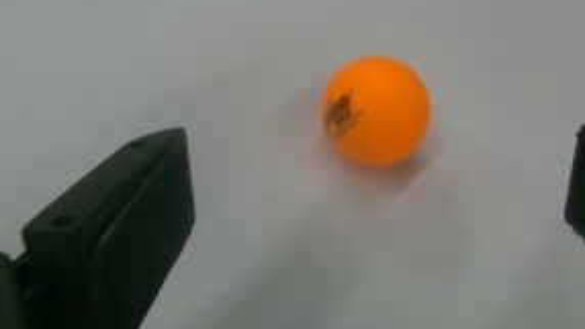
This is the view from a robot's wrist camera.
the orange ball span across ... 37 mm
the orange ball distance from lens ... 145 mm
